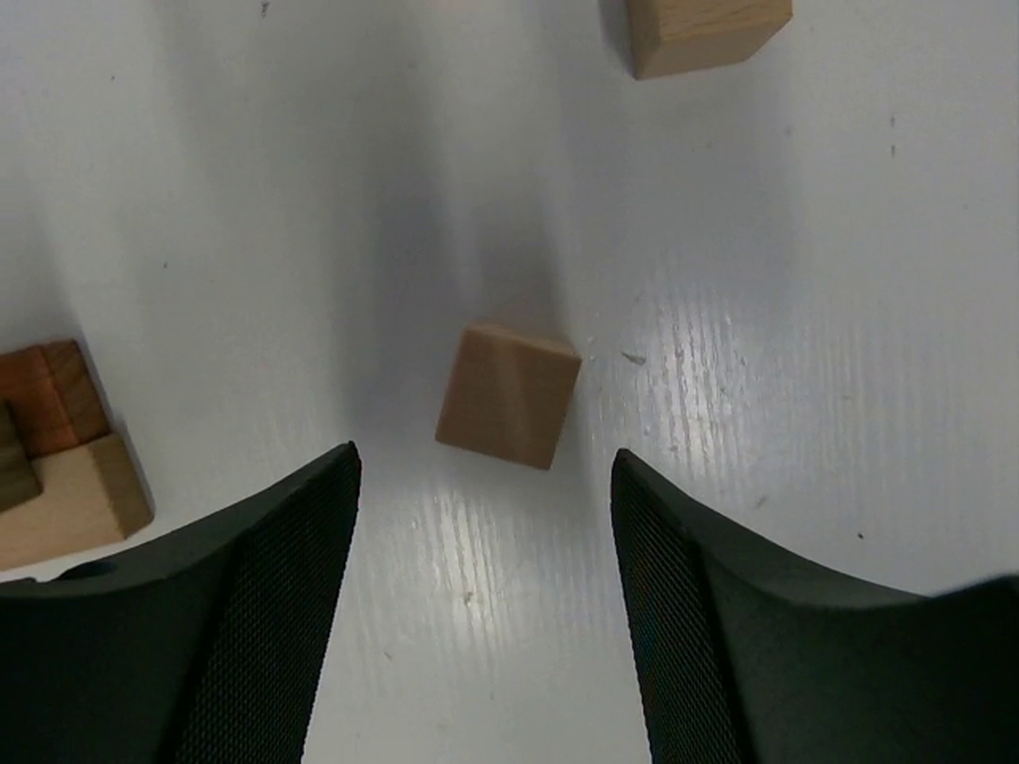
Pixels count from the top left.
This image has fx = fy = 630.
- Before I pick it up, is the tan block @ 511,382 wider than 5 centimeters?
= No
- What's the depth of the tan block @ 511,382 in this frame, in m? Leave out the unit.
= 0.148
